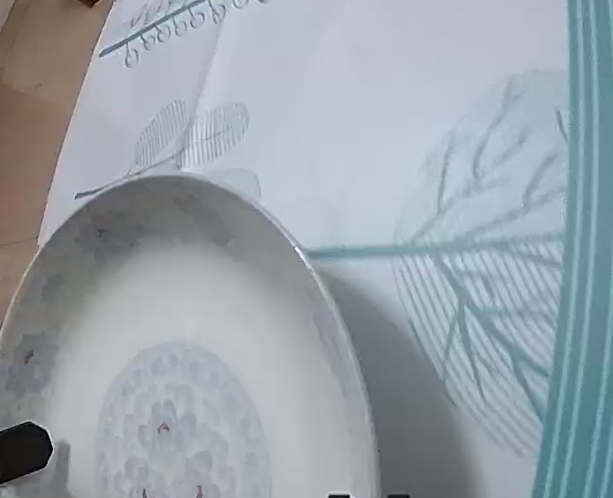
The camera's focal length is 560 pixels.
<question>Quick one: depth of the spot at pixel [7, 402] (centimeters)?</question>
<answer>roughly 19.6 centimeters</answer>
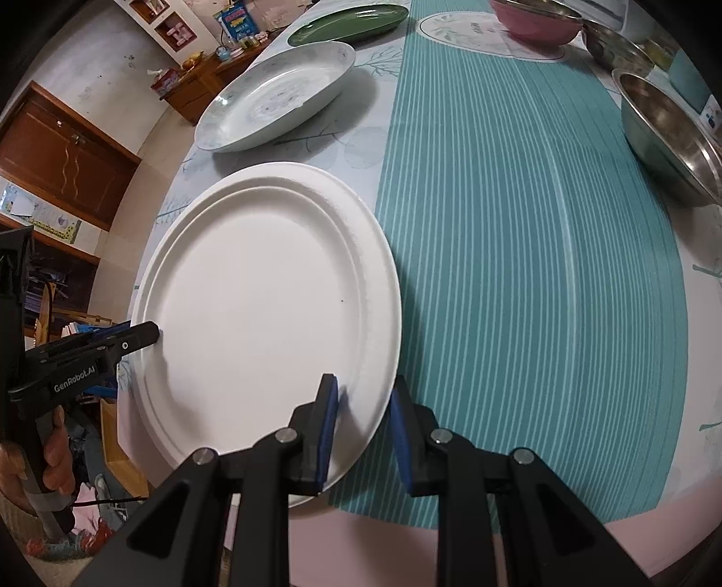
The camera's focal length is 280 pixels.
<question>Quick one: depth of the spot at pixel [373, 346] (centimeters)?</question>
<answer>roughly 11.9 centimeters</answer>
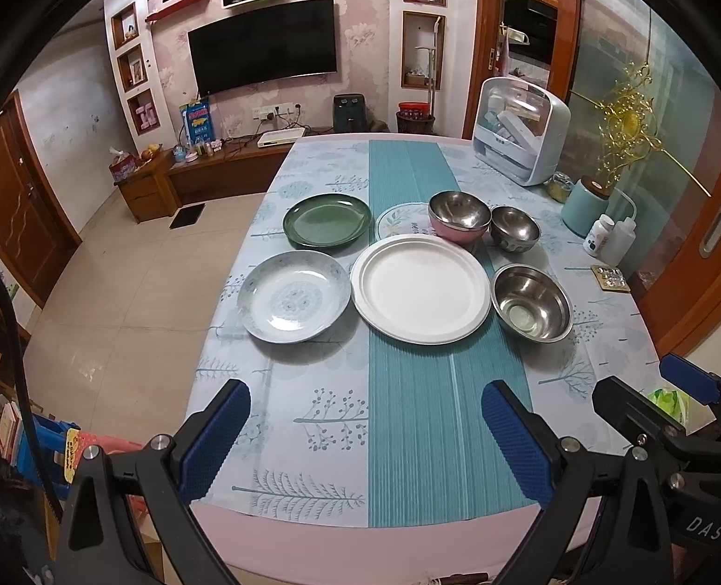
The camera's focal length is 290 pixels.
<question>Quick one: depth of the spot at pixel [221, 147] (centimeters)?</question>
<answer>roughly 185.1 centimeters</answer>
